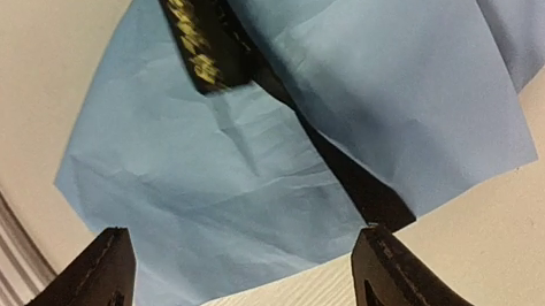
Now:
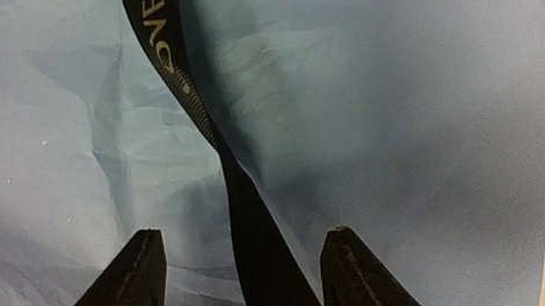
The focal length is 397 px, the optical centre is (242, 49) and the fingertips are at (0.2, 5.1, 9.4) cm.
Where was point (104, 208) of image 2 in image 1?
[236, 158]
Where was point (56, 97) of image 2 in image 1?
[189, 108]
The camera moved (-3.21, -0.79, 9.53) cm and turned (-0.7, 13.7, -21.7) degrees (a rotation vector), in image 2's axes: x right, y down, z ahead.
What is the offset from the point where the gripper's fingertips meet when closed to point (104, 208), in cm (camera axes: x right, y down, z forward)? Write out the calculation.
In image 1: (236, 158)
Lens distortion: too large to triangulate
Depth ≈ 11.7 cm
Right of the camera ≈ -4.5 cm
Down from the camera ≈ 5.2 cm
From the fingertips = (right, down, depth) - fingertips = (-4.5, 5.2, 11.7) - (0.2, 5.1, 9.4) = (-4.7, 0.1, 2.3) cm
Is that point where the fingertips would close? no
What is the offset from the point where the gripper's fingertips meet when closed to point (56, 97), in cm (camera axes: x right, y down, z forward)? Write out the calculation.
In image 1: (189, 108)
Lens distortion: large, but it mostly cancels out here
Corrected for the turn = (189, 108) rotated by (0.7, -13.7, 21.7) degrees = (71, 63)
Shift in y = 63 - 97 = -34 px
Pixels from centre = 63 - 49 = 14 px
Depth = (focal length * move down - pixels from centre * move ahead) / shift = (397 * (-0.79) - 14 * 9.53) / (-34) = (-313.63 - 133.42) / (-34) = -447.05 / (-34) = 13.1 cm
Right of the camera ≈ -6.6 cm
Down from the camera ≈ 1.7 cm
From the fingertips = (right, down, depth) - fingertips = (-6.6, 1.7, 13.1) - (0.2, 5.1, 9.4) = (-6.8, -3.4, 3.7) cm
Is that point where the fingertips would close? no
